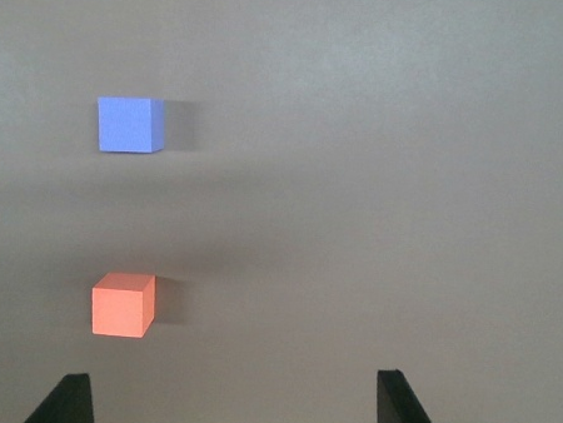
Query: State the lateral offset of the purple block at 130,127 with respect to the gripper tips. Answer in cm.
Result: Approximately 13.7 cm left.
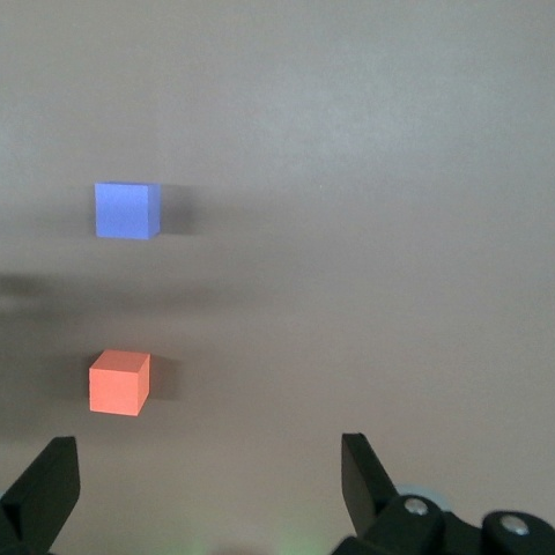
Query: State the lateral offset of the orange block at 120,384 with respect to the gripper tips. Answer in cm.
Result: Approximately 13.3 cm left.
